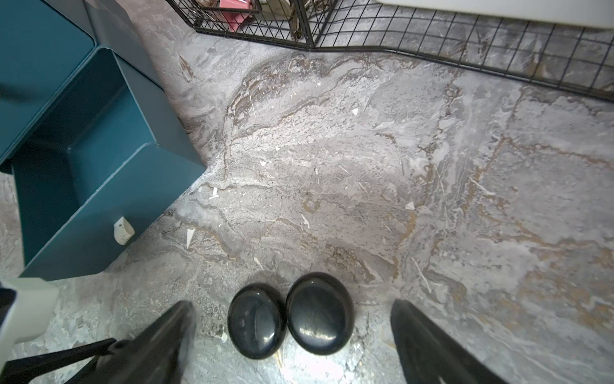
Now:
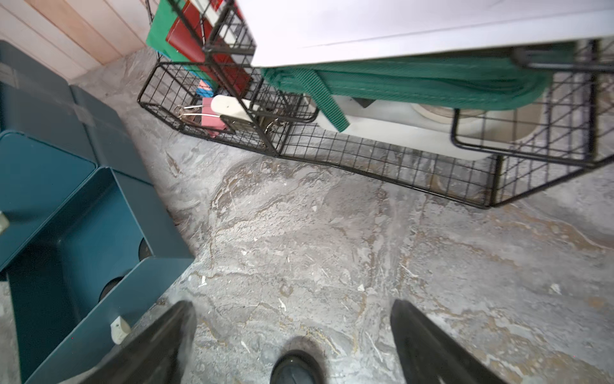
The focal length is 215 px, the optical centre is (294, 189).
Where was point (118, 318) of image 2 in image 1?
[121, 218]
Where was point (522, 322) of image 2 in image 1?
out of view
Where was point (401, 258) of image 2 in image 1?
[472, 171]
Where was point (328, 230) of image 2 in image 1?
[372, 138]
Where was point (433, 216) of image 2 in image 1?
[529, 117]
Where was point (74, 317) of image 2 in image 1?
hidden
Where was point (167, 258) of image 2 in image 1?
[174, 153]
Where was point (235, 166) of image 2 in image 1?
[258, 66]
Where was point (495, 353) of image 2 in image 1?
[605, 295]
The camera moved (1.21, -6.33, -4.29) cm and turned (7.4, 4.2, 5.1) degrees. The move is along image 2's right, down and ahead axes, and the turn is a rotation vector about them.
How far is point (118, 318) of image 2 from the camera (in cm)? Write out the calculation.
Match in image 1: (121, 218)
Lens distortion: small, but non-square pixels can throw off triangulation
Depth by eye: about 23.5 cm
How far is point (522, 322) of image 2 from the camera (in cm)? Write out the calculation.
Match in image 1: out of view, so can't triangulate
Depth by eye: about 16.7 cm
